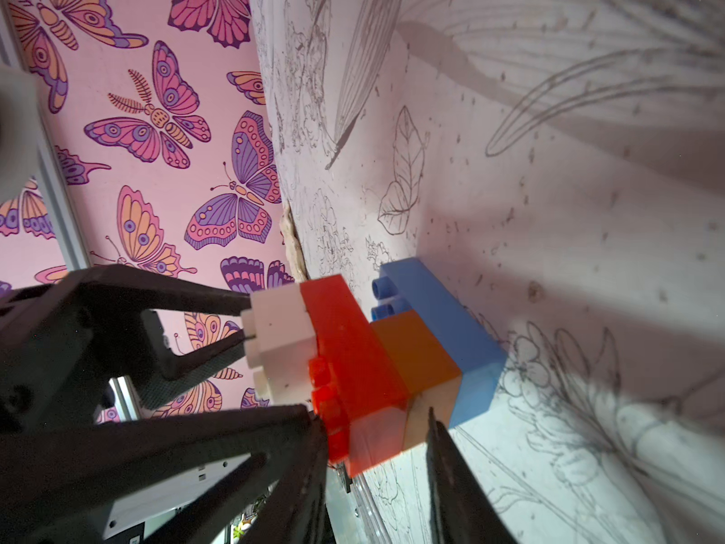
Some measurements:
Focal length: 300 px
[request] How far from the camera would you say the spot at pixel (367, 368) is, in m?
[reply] ~0.098 m
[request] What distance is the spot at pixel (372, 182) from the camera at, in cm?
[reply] ~18.3 cm
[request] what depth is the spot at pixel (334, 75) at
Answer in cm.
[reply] ~21.2 cm
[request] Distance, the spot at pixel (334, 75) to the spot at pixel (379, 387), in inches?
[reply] ~7.9 in
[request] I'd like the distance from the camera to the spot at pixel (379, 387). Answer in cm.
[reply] ~9.3 cm
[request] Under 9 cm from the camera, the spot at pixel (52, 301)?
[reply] no
